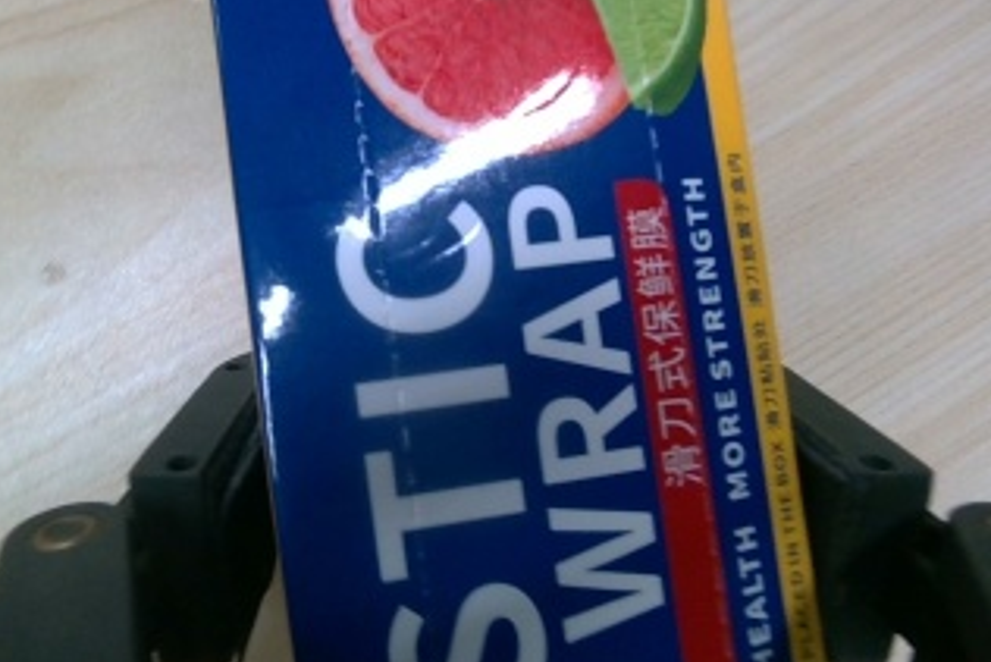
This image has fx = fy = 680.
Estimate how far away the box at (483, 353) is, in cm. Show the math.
Real size: about 4.4 cm
Opposite edges: (258, 382), (772, 318)
Size in pixels = sqrt((772 - 258)^2 + (382 - 318)^2) = 518 px
Distance from the camera = focal length * real size / size in pixels = 680 * 4.4 / 518 = 5.8 cm
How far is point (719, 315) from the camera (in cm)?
5.8
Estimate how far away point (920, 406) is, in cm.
13.3
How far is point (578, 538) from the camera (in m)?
0.06
